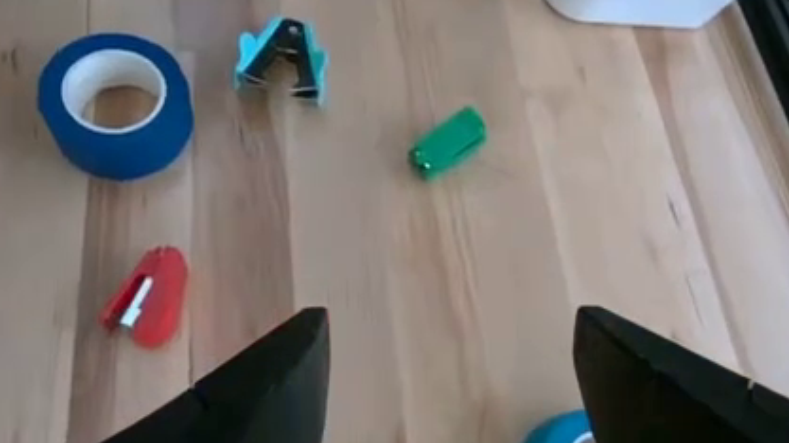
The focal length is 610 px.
What forward advance puts the fingertips level with the blue tape roll at x=108, y=61 in inches?

7.4

What lateral offset separates the blue tape roll at x=108, y=61 from the gripper's fingertips in inches?

left by 5.7

From the hand camera, give the blue tape roll at x=108, y=61's vertical offset from the gripper centerline. (in inches)

up by 1.1

